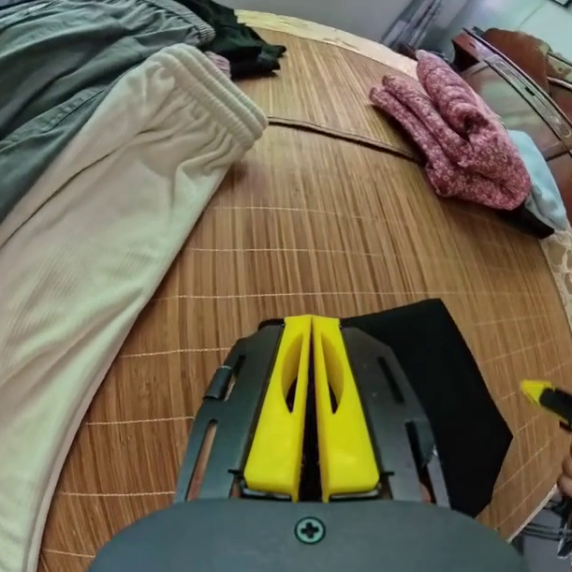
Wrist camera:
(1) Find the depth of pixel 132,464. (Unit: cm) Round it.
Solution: 17 cm
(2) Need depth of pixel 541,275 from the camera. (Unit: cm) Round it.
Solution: 46 cm
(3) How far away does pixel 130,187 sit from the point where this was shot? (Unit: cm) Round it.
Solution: 24 cm
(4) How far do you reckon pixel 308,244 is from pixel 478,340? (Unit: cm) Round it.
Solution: 28 cm
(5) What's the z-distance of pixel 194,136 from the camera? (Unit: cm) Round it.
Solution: 27 cm
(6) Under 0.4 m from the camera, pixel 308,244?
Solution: yes
